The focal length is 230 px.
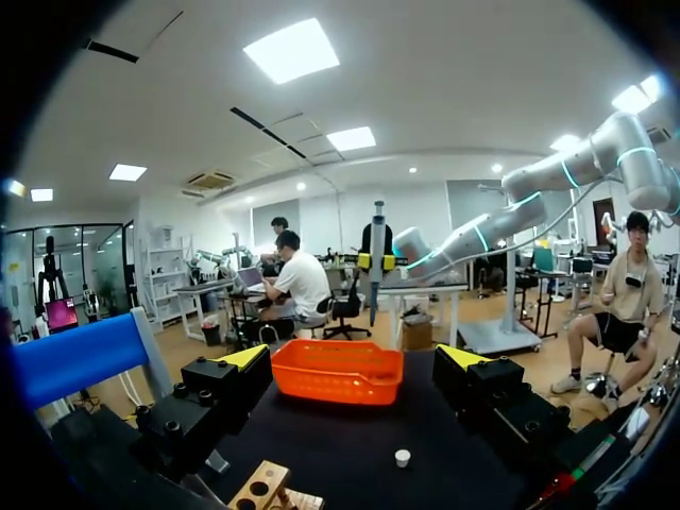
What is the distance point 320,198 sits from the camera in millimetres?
5573

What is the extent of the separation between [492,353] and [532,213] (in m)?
1.784

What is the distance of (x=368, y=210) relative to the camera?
525.7cm

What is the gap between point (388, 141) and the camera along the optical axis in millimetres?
3015

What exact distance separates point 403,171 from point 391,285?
324.5cm

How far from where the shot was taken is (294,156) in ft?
10.821

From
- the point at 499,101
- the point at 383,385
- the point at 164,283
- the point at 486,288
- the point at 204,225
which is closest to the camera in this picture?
the point at 383,385

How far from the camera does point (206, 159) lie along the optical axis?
8.686 ft

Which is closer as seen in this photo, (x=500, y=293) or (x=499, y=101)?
(x=499, y=101)

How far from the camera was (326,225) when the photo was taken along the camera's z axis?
219.37 inches

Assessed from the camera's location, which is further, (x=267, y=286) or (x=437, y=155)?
(x=437, y=155)

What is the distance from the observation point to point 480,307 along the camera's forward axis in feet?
10.403

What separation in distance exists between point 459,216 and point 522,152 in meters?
2.274

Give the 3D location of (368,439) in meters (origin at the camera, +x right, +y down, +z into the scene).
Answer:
(0.032, 0.300, 0.303)

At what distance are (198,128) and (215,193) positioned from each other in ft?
9.280

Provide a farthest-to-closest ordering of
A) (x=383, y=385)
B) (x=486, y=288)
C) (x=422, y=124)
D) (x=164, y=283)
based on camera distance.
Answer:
(x=486, y=288) > (x=164, y=283) > (x=422, y=124) > (x=383, y=385)

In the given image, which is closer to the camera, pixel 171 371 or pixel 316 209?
pixel 171 371

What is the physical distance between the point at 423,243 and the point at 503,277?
13.027 feet

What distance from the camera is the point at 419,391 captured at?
0.425 m

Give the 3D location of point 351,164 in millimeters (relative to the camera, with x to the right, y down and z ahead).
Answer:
(24, -1745, 3630)

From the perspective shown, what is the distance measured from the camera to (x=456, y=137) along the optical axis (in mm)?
2739

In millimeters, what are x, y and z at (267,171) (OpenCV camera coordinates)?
(-1525, -1729, 3722)

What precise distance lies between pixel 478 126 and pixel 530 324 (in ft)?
8.895
